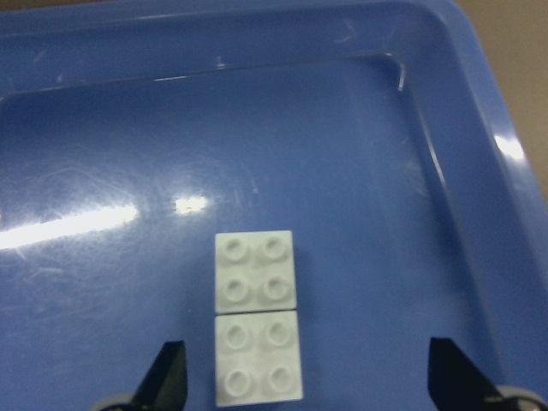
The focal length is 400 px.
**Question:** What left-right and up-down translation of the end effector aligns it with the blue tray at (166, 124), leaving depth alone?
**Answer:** 6.8 cm to the left and 9.4 cm up

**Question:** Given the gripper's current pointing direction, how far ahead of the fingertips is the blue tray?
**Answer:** About 5.3 cm

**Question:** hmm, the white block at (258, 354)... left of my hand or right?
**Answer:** Left

